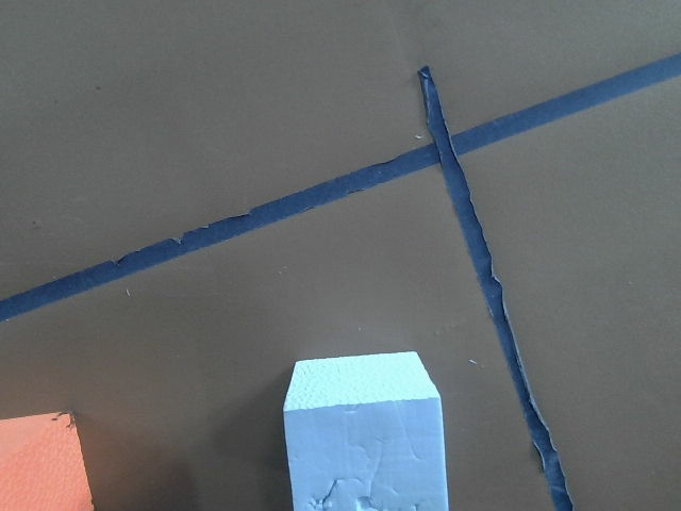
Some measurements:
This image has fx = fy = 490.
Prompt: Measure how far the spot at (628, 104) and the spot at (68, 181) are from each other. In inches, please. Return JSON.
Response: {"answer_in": 10}

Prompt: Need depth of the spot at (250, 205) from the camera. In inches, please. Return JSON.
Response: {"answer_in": 9}

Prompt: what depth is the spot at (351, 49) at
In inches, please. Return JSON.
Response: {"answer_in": 9}

